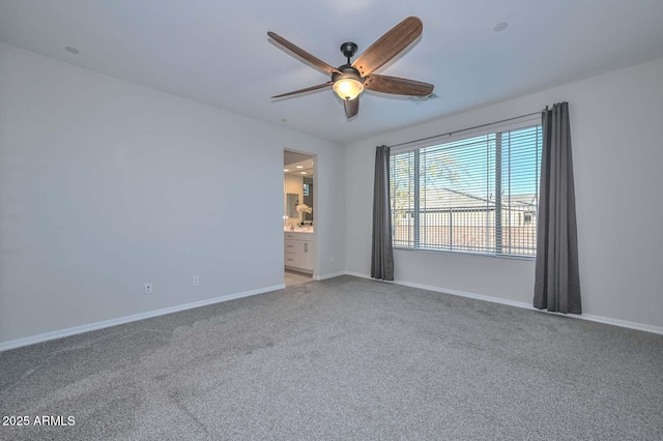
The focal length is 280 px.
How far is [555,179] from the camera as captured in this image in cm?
324

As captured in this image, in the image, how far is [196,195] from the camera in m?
3.68

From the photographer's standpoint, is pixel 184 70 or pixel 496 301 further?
pixel 496 301

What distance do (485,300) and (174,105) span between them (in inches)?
189

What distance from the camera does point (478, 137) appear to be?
4016 millimetres

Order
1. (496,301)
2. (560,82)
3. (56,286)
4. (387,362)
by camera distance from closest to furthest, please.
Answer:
(387,362)
(56,286)
(560,82)
(496,301)

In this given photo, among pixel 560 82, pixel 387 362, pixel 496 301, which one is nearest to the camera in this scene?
pixel 387 362

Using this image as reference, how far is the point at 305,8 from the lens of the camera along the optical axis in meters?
2.07

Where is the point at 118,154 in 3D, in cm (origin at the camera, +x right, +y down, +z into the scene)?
(-232, -72, 308)

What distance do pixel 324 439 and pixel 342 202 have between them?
4488 millimetres

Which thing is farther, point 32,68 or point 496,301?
point 496,301

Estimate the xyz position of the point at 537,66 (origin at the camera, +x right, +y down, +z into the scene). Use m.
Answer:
(2.09, -1.56, 2.87)

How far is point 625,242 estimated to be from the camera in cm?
296

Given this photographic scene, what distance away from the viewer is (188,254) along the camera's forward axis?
3.61 metres

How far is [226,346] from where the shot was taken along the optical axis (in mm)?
2529

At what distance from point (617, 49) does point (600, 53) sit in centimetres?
12

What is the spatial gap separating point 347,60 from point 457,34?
37.5 inches

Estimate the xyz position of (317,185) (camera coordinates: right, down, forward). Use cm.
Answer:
(-26, -64, 521)

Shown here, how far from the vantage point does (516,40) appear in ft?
8.03

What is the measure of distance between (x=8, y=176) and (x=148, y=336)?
188 centimetres

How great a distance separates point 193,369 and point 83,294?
168 centimetres

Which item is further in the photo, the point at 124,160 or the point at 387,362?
the point at 124,160

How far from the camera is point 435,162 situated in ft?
14.8
